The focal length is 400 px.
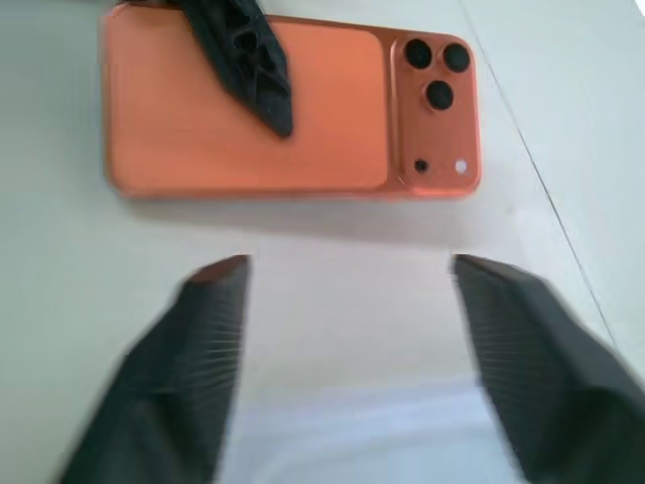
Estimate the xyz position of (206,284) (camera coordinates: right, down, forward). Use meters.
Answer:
(-0.021, 0.008, 0.076)

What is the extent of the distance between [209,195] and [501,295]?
111 millimetres

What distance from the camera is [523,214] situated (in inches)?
10.06

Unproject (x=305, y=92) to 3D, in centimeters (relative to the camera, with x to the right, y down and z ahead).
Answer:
(-0.5, -6.0, 15.8)

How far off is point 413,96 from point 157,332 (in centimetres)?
14.8

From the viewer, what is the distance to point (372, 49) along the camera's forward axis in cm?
16.7

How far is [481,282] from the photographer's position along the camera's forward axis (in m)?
0.085

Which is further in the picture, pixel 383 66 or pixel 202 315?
pixel 383 66

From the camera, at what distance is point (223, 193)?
0.151 meters

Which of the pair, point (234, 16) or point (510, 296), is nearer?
point (510, 296)

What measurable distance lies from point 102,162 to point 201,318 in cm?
13.0

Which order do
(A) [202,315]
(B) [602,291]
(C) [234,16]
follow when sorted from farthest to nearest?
(B) [602,291], (C) [234,16], (A) [202,315]

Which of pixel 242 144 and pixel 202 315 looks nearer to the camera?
pixel 202 315

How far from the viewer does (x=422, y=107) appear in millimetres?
173

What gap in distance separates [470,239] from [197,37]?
168mm

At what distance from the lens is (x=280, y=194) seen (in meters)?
0.158

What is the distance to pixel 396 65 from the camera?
0.170 m

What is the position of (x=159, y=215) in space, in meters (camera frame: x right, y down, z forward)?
(-0.066, -0.011, 0.165)

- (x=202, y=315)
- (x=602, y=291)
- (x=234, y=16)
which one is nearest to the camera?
(x=202, y=315)

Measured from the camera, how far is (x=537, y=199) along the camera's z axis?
26.9 centimetres

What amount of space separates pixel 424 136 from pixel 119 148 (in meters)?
0.122

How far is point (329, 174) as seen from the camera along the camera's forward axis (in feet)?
0.528

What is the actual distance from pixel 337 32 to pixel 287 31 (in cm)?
2.1
